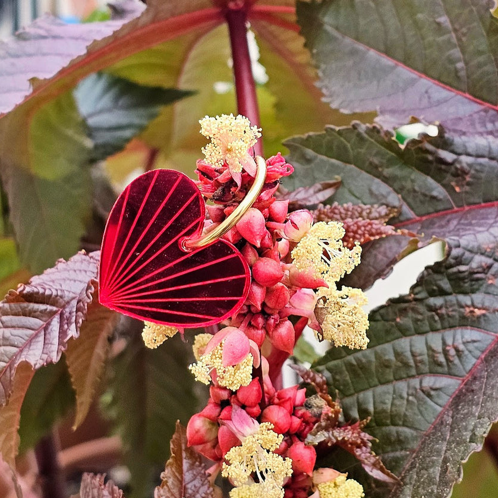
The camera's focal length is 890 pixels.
**Question:** So how far away from us is the earring jump ring in this picture, in millimetres? Just the number.
**Answer:** 200

**Question:** Now find how far the purple-red leaf at x=28, y=344 is from the earring jump ring at x=235, y=212. Report lengths in millimetres. Just the number.
**Answer:** 71

**Question:** How long would a straight line from the heart-shaped earring charm at x=170, y=255 to the spot at x=72, y=286 be, in millimetres? Just the number.
**Answer:** 41

**Question:** closer one? the heart-shaped earring charm / the spot at x=24, y=64
**Answer:** heart-shaped earring charm

**Question:** Not the pixel distance, the real one: how far is the spot at x=167, y=283 from the spot at x=152, y=289, in millimetres? Just the number.
**Answer:** 4

**Question:** Camera-to-purple-red leaf at x=28, y=344 range, in millimetres? Just the number.
**Answer:** 231

**Question:** What depth would a depth sensor at the camera report for the spot at x=167, y=283, in millimetres? Just the number.
**Answer:** 214

